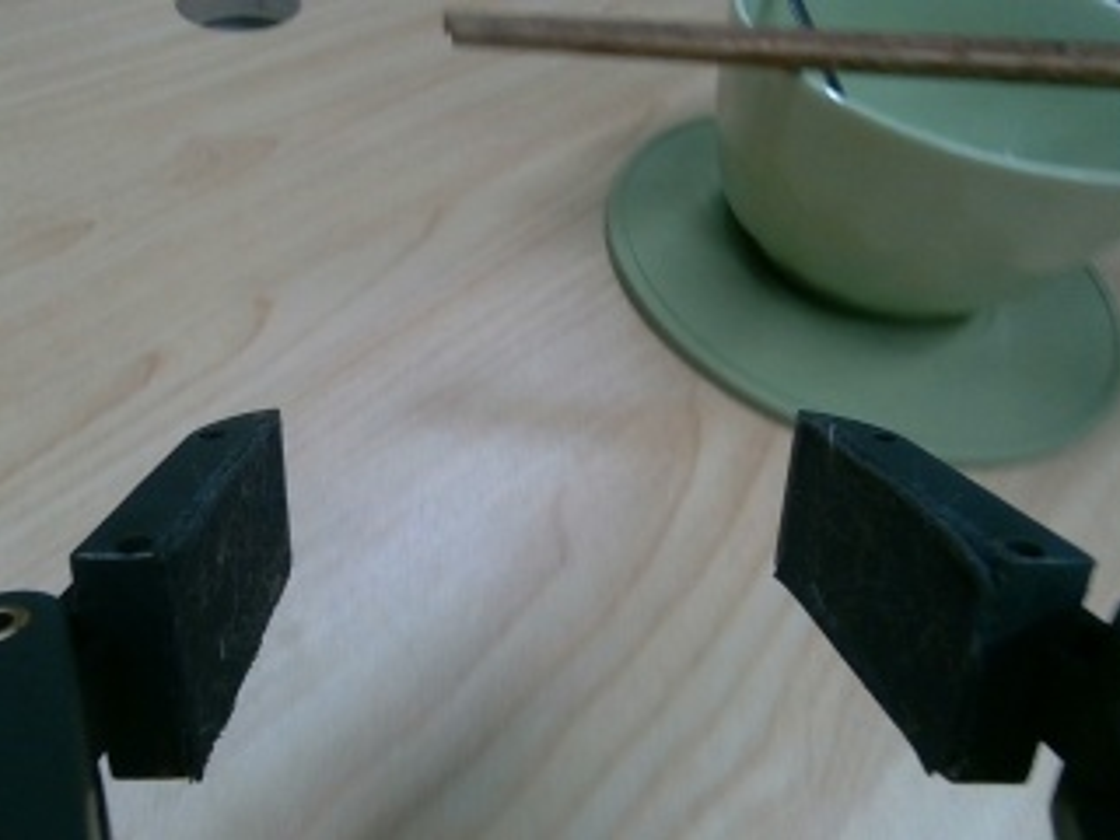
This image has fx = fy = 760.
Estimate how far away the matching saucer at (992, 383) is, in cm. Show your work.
Physical size ≈ 15.0 cm
Edge pixels: (607, 214), (1105, 411)
Size in the image = √((1105 − 607)² + (411 − 214)²) = 536 px
Distance from the camera = focal length × physical size ÷ size in the image = 760 × 15.0 ÷ 536 = 21.3 cm
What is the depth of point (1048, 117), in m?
0.23
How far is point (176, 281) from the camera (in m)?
0.21
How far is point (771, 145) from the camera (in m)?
0.19
